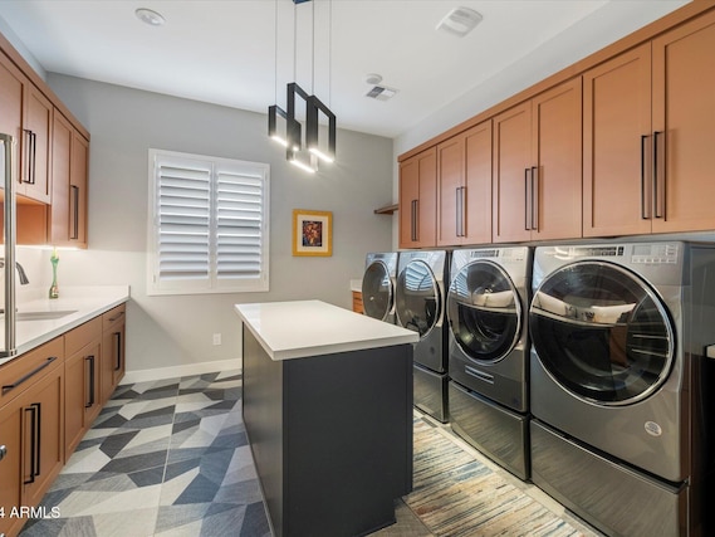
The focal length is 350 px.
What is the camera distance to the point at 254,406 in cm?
208

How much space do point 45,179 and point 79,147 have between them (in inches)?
32.6

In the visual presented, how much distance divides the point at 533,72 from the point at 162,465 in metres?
3.83

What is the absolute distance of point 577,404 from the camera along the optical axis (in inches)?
63.2

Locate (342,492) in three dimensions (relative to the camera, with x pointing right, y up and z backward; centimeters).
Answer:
(-6, -93, -145)

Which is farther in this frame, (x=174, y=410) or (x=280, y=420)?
(x=174, y=410)

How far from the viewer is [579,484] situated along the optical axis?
1.61m

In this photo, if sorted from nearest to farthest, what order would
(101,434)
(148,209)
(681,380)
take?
(681,380) → (101,434) → (148,209)

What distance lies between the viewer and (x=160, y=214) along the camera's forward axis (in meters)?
3.63

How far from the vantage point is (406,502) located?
5.89 feet

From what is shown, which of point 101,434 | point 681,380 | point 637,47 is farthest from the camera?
point 101,434

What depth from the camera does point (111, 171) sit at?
348cm

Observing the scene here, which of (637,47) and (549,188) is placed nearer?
(637,47)

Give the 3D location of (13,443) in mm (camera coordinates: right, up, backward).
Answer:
(-1421, -723, -1504)

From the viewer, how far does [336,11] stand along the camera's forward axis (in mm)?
2366

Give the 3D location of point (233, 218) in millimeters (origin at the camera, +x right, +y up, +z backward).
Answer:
(-1372, 558, -3927)

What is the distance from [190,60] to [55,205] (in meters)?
1.57

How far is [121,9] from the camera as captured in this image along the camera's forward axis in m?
2.43

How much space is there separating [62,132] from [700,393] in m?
4.23

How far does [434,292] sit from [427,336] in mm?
365

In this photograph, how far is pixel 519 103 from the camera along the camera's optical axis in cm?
224

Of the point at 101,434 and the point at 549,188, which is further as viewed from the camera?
the point at 101,434

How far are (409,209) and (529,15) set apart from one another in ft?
5.84
